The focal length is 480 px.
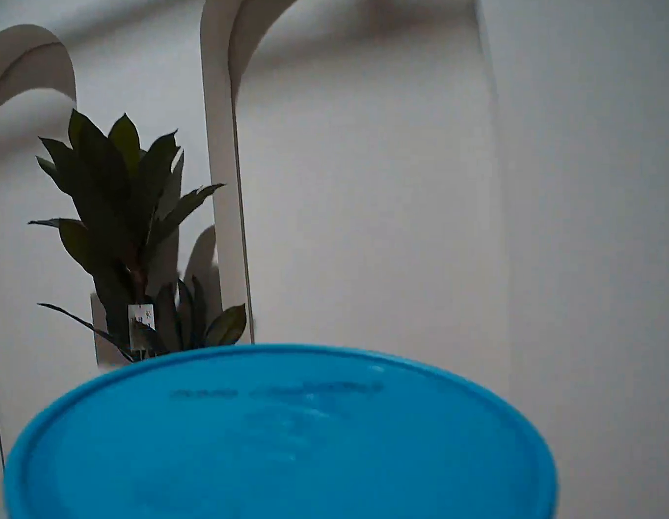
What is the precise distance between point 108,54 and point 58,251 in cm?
76.8

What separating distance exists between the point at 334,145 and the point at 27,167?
1315 mm

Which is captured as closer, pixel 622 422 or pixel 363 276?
pixel 622 422

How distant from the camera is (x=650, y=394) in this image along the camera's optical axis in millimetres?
1097

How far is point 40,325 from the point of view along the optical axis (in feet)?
5.916

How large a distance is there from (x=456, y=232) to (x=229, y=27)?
1.021 meters

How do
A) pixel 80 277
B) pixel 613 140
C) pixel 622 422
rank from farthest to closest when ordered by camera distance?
pixel 80 277 → pixel 613 140 → pixel 622 422

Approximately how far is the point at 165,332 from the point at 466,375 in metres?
0.884

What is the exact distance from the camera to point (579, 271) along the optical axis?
46.05 inches

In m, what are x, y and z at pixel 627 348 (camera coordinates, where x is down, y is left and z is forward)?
(0.196, -0.706, 1.123)

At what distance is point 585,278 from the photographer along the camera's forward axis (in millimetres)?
1165

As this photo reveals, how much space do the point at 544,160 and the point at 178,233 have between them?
3.357 ft

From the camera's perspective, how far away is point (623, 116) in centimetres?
117.6

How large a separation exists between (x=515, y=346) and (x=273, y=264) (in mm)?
779

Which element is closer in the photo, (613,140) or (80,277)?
(613,140)

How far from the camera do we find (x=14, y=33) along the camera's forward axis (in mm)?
1764

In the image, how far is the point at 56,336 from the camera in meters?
1.772

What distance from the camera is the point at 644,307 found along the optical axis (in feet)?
3.686

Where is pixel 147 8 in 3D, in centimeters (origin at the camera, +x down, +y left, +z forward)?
(-83.7, 59.6, 154.8)

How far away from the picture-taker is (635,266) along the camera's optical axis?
1139 millimetres

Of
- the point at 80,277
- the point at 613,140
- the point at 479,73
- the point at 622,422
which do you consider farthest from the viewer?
the point at 80,277

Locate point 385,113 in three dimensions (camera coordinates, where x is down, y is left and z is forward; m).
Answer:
(-0.444, -0.157, 1.521)
